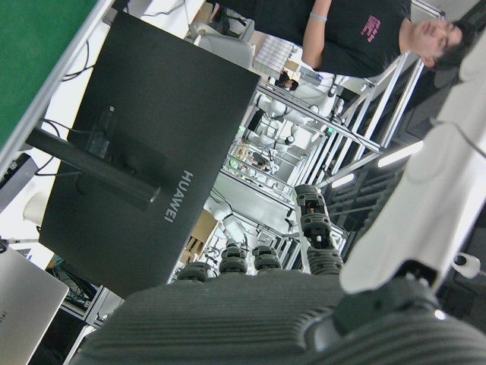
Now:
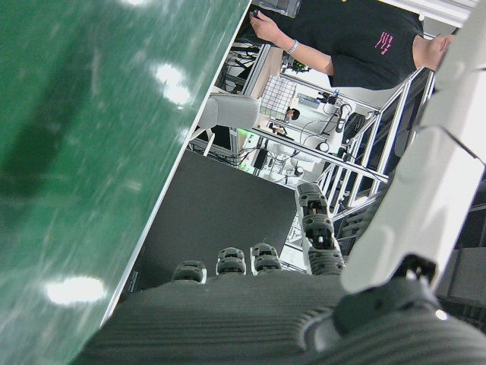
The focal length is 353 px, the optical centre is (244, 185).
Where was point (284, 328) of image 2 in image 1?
on the gripper
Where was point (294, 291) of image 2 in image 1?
on the gripper
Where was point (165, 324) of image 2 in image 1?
on the gripper
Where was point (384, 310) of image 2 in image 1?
on the gripper
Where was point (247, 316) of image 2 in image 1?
on the gripper
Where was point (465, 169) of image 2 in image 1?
moved
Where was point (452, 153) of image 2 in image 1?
moved
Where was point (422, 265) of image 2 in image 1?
on the gripper
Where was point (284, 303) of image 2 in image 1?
on the gripper
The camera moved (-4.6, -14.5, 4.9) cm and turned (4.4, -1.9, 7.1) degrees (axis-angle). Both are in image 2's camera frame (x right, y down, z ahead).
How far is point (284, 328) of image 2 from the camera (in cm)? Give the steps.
Match in image 1: it moves with the camera, so can't triangulate
Depth ≈ 7.4 cm
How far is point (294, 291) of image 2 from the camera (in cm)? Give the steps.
Match in image 1: it moves with the camera, so can't triangulate
Depth ≈ 8.8 cm
